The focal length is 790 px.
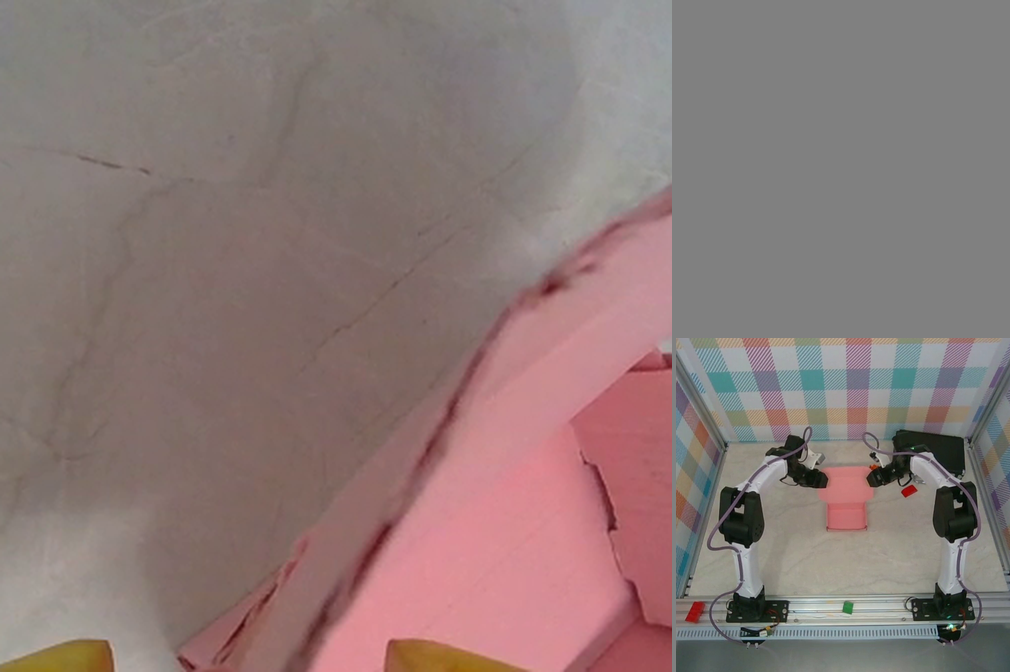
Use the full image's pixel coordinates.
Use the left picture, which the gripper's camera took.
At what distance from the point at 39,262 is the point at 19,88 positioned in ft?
0.126

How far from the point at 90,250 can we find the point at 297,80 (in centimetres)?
7.3

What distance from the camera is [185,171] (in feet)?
0.628

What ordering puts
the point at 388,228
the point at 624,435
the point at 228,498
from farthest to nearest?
the point at 624,435
the point at 388,228
the point at 228,498

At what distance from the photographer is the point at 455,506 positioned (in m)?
0.235

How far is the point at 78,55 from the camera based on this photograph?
0.177 metres

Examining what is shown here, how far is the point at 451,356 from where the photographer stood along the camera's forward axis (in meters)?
0.238

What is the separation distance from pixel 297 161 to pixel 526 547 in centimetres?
14.0

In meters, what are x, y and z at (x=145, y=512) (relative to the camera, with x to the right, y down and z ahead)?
(-0.046, 0.043, 0.184)

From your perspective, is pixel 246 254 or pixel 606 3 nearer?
pixel 246 254

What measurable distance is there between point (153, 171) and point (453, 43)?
4.10 inches

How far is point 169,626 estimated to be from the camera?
187 mm

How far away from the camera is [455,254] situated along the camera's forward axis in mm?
239

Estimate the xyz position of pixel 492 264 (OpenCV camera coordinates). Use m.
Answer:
(0.047, -0.021, 0.247)

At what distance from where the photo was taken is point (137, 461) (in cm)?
18.3

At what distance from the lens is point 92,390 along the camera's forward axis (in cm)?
17.7

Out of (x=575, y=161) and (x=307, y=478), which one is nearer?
(x=307, y=478)
